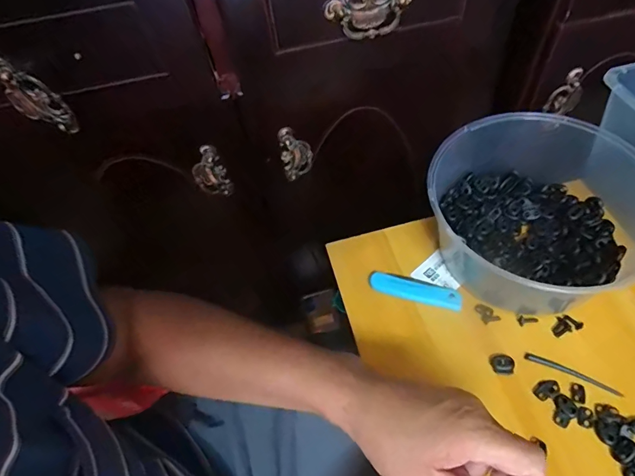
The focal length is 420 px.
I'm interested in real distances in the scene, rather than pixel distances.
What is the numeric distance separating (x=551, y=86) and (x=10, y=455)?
0.596 meters

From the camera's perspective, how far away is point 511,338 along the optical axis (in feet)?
1.385

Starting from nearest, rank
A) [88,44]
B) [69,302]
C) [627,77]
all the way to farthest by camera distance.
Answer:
[69,302], [88,44], [627,77]

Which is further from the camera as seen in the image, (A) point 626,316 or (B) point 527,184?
(B) point 527,184

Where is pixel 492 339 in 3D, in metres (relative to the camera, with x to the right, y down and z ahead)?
(0.179, 0.104, 0.424)

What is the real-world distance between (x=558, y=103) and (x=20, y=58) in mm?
597

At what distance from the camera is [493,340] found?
0.423 m

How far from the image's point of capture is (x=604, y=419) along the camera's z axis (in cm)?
37.1

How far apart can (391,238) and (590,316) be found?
0.223 meters

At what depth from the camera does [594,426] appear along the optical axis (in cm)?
36.9

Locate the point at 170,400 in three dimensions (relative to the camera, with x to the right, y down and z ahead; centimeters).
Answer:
(-16.8, 18.8, 49.6)

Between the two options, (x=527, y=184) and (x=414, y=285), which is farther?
(x=527, y=184)

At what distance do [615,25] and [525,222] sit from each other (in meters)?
0.239

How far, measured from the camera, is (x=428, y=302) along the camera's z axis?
45.7cm

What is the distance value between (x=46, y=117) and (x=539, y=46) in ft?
1.777

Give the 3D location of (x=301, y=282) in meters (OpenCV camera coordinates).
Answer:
(-0.031, 0.089, 0.851)

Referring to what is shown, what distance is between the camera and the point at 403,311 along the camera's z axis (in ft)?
1.489

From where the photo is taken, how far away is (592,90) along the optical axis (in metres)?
0.531

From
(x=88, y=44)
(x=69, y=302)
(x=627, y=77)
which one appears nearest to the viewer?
(x=69, y=302)

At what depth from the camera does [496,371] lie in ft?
1.330

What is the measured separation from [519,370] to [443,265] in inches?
5.34

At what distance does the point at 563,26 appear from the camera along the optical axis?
447 mm

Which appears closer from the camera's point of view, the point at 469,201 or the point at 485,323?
the point at 485,323
